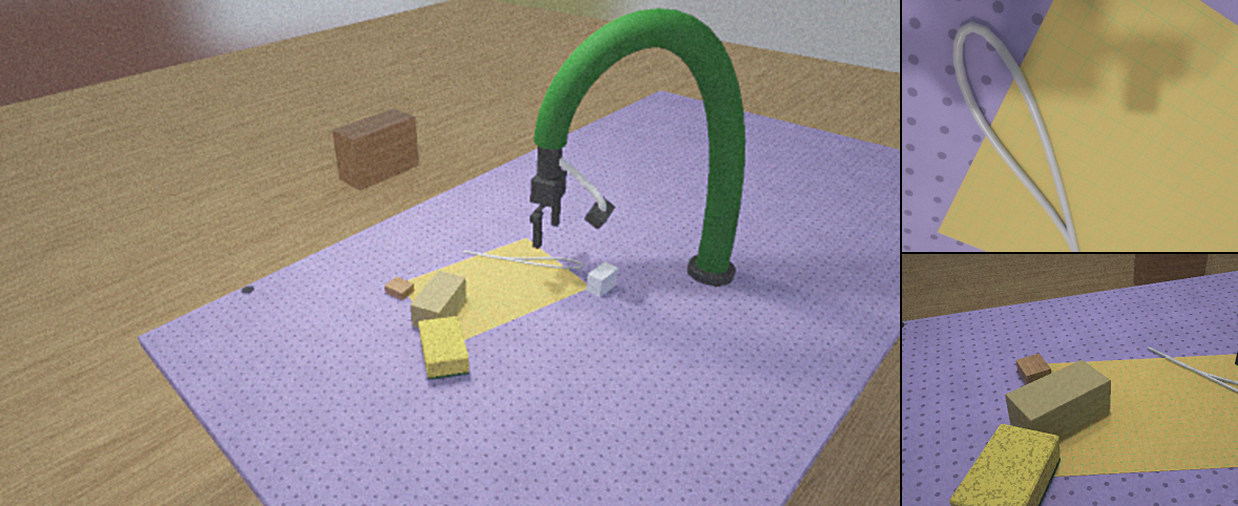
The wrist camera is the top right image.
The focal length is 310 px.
> the depth at pixel 1235,43?
Roughly 153 millimetres from the viewpoint.
> depth check: pixel 1220,179 beyond pixel 903,220? Answer yes or no.
no
> Estimate, in the real 3D scene, the distance from pixel 1235,43 to pixel 1220,179.
Best guess: 85 millimetres.
> Measure pixel 953,5 to pixel 1078,102, straight line.
Somewhere around 79 millimetres.
> Pixel 921,25 is less than 250 millimetres from camera, true? Answer yes or no.
yes
